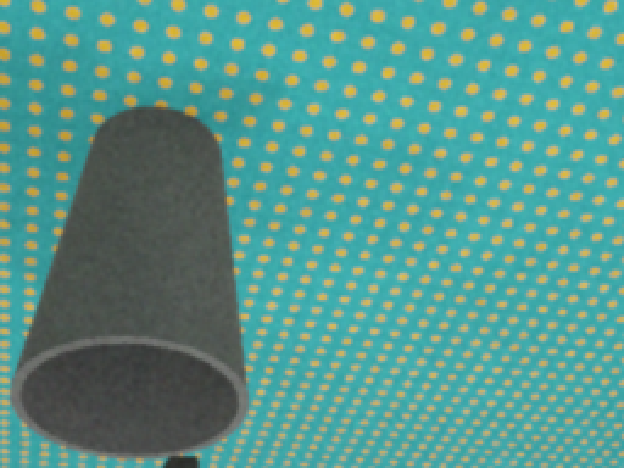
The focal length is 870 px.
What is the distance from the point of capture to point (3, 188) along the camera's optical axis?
0.33 meters

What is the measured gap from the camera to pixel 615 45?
29.7 centimetres

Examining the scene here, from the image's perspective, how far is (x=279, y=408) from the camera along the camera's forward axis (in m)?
0.47

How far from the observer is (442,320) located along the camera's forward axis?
1.353ft

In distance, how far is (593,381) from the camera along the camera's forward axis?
46.1 centimetres

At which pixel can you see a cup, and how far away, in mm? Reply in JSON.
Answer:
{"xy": [140, 288], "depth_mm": 242}

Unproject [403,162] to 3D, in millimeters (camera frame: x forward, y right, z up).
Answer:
(333, 35, 28)

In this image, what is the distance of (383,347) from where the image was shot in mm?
427

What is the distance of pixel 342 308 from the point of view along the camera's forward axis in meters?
0.40

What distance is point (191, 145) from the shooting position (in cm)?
29.9
